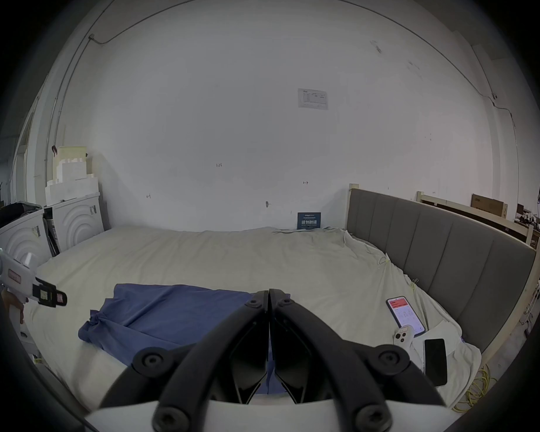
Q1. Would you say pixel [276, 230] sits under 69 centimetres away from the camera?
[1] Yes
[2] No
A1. [2]

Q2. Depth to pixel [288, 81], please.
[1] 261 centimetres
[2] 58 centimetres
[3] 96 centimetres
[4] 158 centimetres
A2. [3]

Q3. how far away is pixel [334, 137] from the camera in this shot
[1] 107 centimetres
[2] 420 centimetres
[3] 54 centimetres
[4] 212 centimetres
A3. [1]

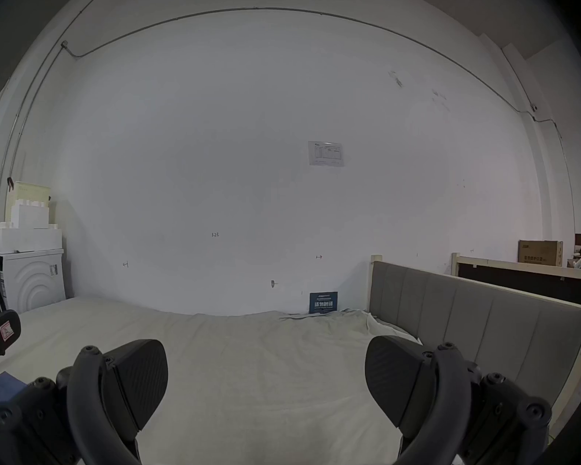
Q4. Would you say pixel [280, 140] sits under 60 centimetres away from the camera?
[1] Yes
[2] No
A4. [2]

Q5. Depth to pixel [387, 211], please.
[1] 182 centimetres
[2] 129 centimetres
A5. [2]

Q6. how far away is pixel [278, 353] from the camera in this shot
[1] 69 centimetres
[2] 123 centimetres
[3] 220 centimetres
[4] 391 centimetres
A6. [1]

